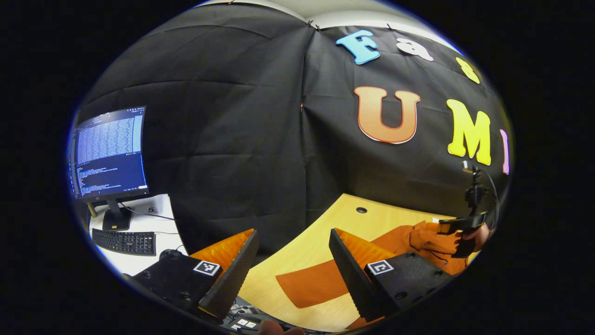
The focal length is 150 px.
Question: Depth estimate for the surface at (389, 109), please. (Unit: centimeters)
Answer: 52.7cm

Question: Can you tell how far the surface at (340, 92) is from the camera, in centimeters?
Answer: 62.6cm

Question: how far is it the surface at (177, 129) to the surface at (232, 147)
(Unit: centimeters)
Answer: 26.5cm

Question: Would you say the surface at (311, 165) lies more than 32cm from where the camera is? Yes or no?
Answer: Yes

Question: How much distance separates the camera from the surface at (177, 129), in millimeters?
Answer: 431mm

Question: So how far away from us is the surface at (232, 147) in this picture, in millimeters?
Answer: 578mm

